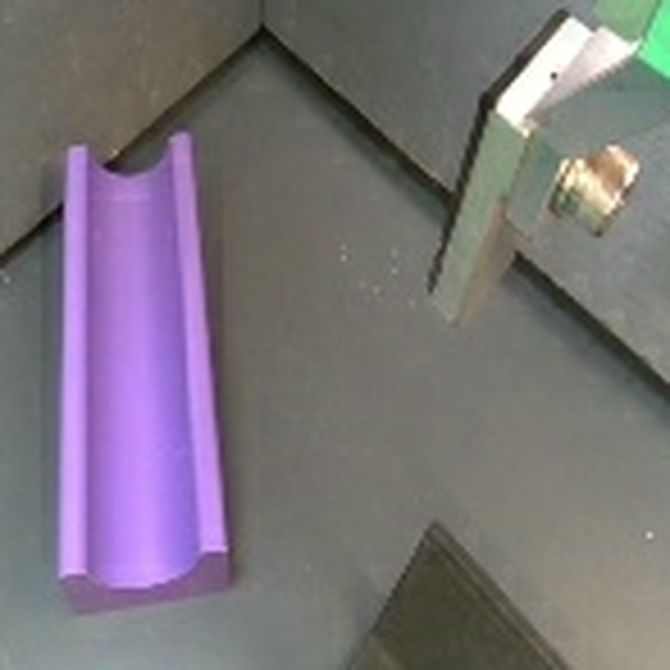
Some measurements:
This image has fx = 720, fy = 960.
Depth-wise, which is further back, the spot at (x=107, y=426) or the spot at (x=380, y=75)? The spot at (x=380, y=75)
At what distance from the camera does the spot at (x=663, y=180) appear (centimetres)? 32.3 cm
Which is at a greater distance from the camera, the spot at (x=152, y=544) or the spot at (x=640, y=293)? The spot at (x=640, y=293)
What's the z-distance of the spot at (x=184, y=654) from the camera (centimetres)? 26.9 cm
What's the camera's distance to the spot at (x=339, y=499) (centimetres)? 30.0 cm
